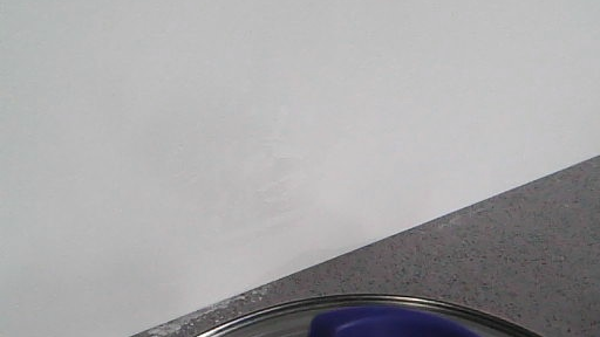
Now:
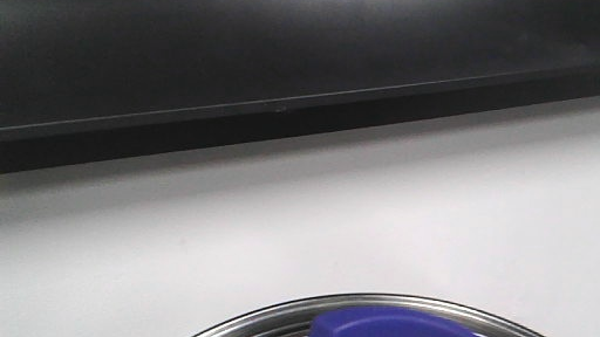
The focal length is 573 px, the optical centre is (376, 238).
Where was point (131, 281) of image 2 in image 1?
out of view
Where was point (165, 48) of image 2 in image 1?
out of view
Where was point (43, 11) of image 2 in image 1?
out of view
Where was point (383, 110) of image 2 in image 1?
out of view
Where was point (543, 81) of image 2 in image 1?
out of view
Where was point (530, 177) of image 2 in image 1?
out of view
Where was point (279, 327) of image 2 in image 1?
moved
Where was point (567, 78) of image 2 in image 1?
out of view
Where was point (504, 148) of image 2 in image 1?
out of view
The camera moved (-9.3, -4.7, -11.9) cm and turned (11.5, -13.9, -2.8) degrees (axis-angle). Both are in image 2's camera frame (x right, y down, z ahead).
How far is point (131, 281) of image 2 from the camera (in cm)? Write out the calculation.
Same point in image 1: out of view, so can't triangulate
Depth by eye ~ 38.2 cm
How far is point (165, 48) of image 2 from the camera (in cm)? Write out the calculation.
Same point in image 1: out of view, so can't triangulate
Depth by eye ~ 30.0 cm
